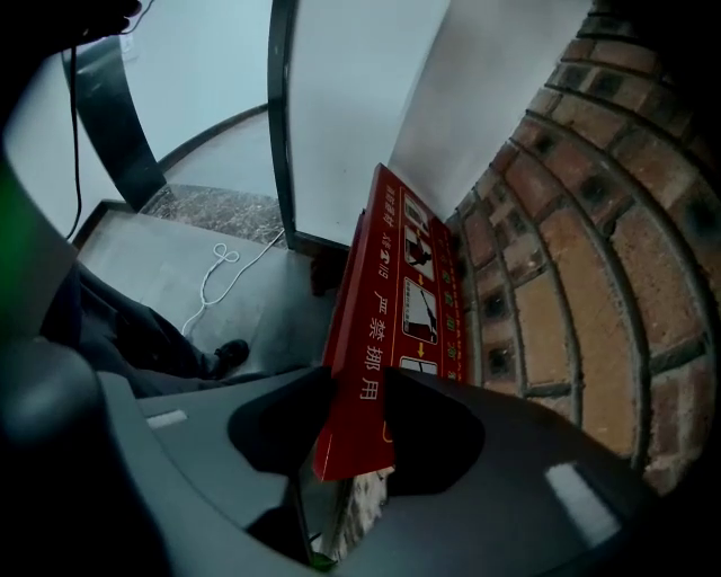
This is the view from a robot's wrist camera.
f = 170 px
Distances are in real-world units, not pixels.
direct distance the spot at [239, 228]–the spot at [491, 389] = 127.3 centimetres.
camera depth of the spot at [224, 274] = 76.9 centimetres.
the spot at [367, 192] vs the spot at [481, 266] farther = The spot at [367, 192].
